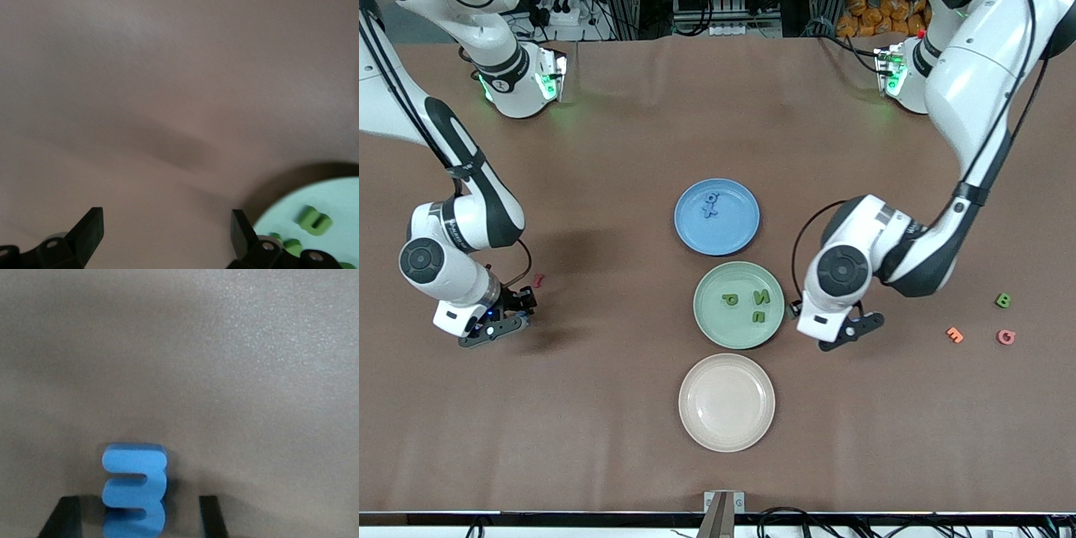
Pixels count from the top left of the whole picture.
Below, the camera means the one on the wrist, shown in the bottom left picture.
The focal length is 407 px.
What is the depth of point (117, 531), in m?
0.15
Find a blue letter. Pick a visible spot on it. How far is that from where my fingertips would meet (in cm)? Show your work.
Where the fingertips would meet: at (138, 515), depth ≈ 16.4 cm
Blue letter: at (135, 492), depth ≈ 15.2 cm
Ahead = object depth - fingertip depth = 15.2 - 16.4 = -1.2 cm
Right of the fingertips ≈ 0.0 cm
Down from the fingertips ≈ -1.3 cm
Distance = √(ahead² + right² + down²) = √((-1.2)² + 0.0² + (-1.3)²) = 1.8 cm
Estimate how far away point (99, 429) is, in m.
0.16
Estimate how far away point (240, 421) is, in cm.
15.5
